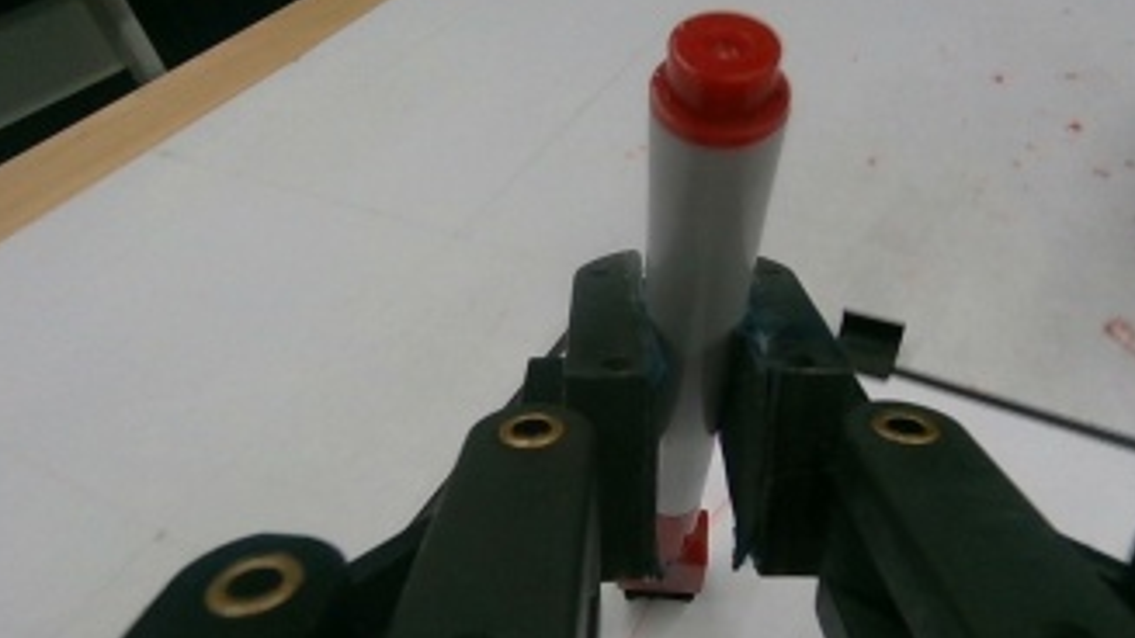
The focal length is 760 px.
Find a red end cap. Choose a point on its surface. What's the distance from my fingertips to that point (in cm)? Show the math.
Where the fingertips would meet: pixel (672, 335), depth ≈ 10.8 cm
Red end cap: pixel (716, 88), depth ≈ 6.8 cm
Ahead = object depth - fingertip depth = 6.8 - 10.8 = -4.0 cm
Right of the fingertips ≈ 0.2 cm
Down from the fingertips ≈ -2.1 cm
Total distance = sqrt(ahead^2 + right^2 + down^2) = sqrt((-4.0)^2 + 0.2^2 + (-2.1)^2) = 4.5 cm
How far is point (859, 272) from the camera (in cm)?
21.8
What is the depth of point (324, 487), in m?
0.180
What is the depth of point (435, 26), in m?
0.355
